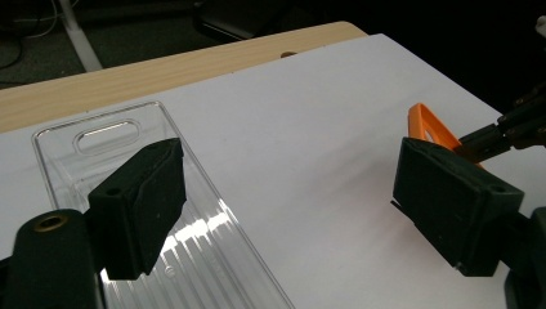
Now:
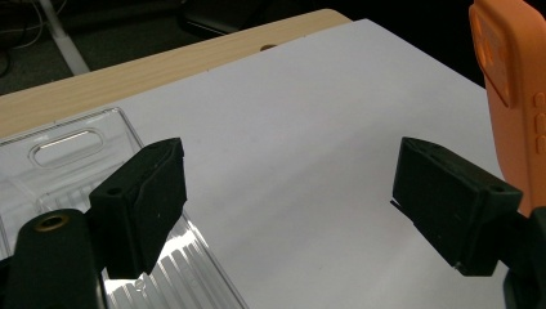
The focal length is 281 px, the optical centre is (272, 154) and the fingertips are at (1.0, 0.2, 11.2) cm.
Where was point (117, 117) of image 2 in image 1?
[157, 110]
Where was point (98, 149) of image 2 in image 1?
[133, 140]
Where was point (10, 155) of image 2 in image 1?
[59, 139]
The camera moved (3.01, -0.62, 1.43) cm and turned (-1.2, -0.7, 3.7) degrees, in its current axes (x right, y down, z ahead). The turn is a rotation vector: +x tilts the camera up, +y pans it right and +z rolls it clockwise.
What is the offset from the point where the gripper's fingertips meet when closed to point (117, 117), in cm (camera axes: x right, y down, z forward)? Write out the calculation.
In image 1: (157, 110)
Lens distortion: small
Without the rotation = (157, 110) rotated by (1.2, 0.7, -3.7) degrees = (158, 112)
Parallax in x = 158 − 117 = 41 px
Pixels from centre = 158 − 272 = -114 px
Depth = (focal length × move right − pixels from centre × move ahead) ÷ parallax = (281 × 3.01 − (-114) × 1.43) ÷ 41 = (845.81 − (-163.02)) ÷ 41 = 1008.83 ÷ 41 = 24.6 cm
Right of the camera = (x − centre x) × depth ÷ focal length = (117 − 272) × 24.6 ÷ 281 = -13.6 cm
Down from the camera = (y − centre y) × depth ÷ focal length = (117 − 154) × 24.6 ÷ 281 = -3.2 cm
Offset = (right, down, depth) − fingertips = (-13.6, -3.2, 24.6) − (1.0, 0.2, 11.2) = (-14.6, -3.4, 13.4) cm
Between the fingers? no
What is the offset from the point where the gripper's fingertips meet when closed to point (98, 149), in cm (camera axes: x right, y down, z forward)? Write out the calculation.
In image 1: (133, 140)
Lens distortion: small
Without the rotation = (133, 140) rotated by (1.2, 0.7, -3.7) degrees = (136, 143)
Parallax in x = 136 − 98 = 38 px
Pixels from centre = 136 − 272 = -136 px
Depth = (focal length × move right − pixels from centre × move ahead) ÷ parallax = (281 × 3.01 − (-136) × 1.43) ÷ 38 = (845.81 − (-194.48)) ÷ 38 = 1040.29 ÷ 38 = 27.4 cm
Right of the camera ≈ -17.2 cm
Down from the camera ≈ -0.5 cm
Offset = (right, down, depth) − fingertips = (-17.2, -0.5, 27.4) − (1.0, 0.2, 11.2) = (-18.2, -0.7, 16.2) cm
Between the fingers? no
